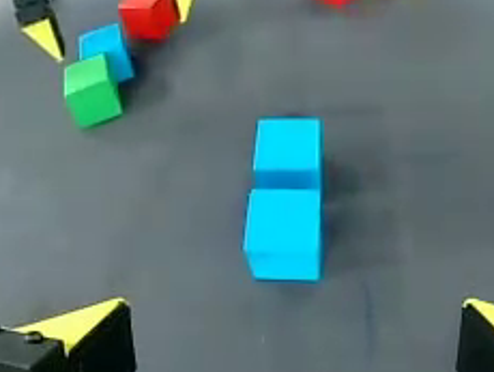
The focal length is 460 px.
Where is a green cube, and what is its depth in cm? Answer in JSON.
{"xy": [91, 89], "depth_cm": 24.6}
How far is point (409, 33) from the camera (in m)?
0.308
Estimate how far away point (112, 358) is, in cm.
9.2
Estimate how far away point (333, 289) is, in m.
0.193
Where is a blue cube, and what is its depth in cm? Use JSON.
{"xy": [282, 244], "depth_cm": 17.6}
